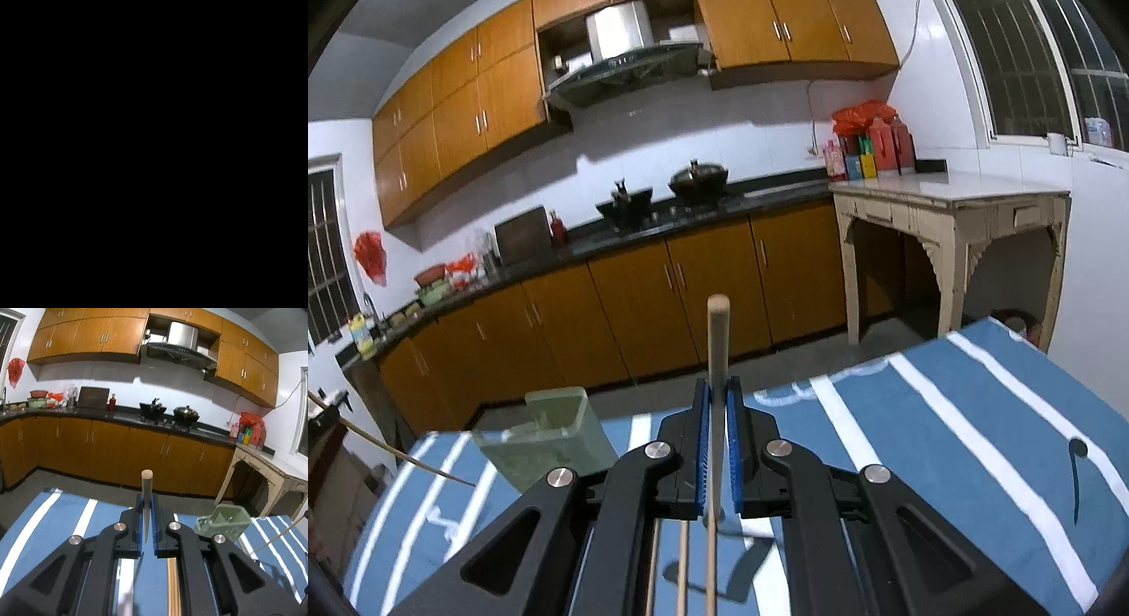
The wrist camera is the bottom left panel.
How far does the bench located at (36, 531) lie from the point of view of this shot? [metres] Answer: Close to 0.250 metres.
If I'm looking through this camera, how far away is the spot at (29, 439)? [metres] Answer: It's roughly 1.191 metres from the lens.
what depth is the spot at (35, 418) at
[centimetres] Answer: 121.6 centimetres from the camera.
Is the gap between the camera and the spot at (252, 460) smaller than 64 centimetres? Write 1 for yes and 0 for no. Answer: 0
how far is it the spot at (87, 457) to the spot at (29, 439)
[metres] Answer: I'd say 0.776 metres.
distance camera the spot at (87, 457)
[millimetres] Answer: Close to 1456 millimetres.
